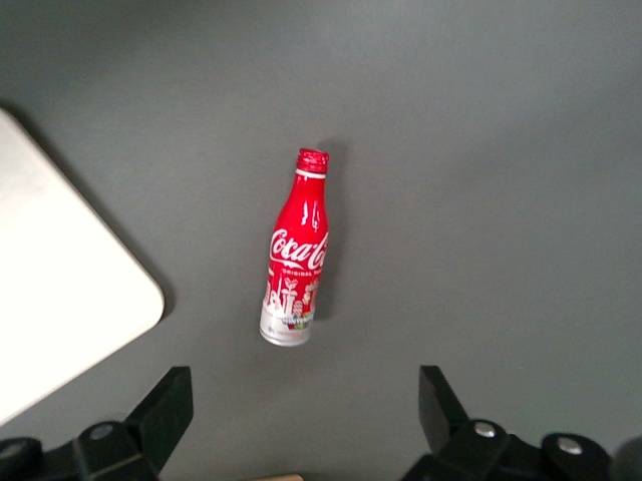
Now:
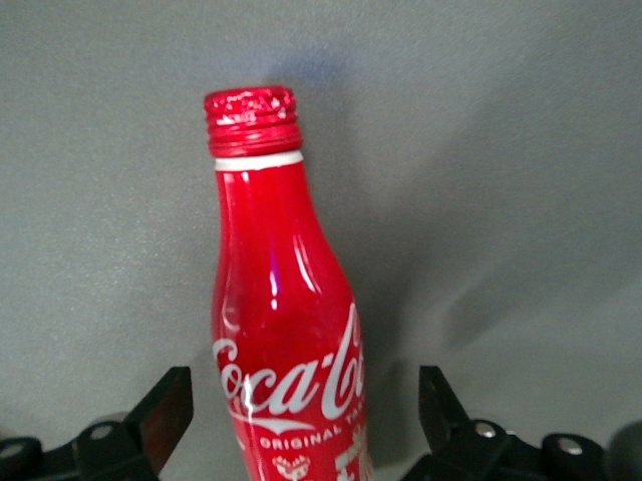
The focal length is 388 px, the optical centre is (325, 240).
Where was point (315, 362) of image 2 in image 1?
[311, 245]
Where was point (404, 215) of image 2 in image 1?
[355, 208]
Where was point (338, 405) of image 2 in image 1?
[313, 264]
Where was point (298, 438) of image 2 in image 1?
[297, 271]
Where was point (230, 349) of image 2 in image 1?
[284, 233]
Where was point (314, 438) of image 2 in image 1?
[302, 273]
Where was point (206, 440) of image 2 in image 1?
[242, 285]
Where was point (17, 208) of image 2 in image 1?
[202, 161]
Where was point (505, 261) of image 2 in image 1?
[390, 237]
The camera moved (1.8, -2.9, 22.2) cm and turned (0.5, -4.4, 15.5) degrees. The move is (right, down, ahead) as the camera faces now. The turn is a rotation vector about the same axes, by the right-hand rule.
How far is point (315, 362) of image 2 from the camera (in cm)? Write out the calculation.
In image 1: (311, 245)
Lens distortion: small
Without the rotation = (311, 245) rotated by (-0.5, 4.4, -15.5) degrees = (343, 248)
Shift in y = 248 − 362 = -114 px
Pixels from centre = 248 − 240 = 8 px
Depth = (focal length × move down − pixels from centre × move ahead) ÷ shift = (388 × (-2.9) − 8 × 22.2) ÷ (-114) = (-1125.2 − 177.6) ÷ (-114) = -1302.8 ÷ (-114) = 11.4 cm
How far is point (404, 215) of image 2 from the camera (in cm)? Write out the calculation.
In image 1: (355, 208)
Lens distortion: small
Without the rotation = (355, 208) rotated by (-0.5, 4.4, -15.5) degrees = (376, 200)
Shift in x = 376 − 404 = -28 px
Pixels from centre = 376 − 325 = 51 px
Depth = (focal length × move right − pixels from centre × move ahead) ÷ shift = (388 × 1.8 − 51 × 22.2) ÷ (-28) = (698.4 − 1132.2) ÷ (-28) = -433.8 ÷ (-28) = 15.5 cm
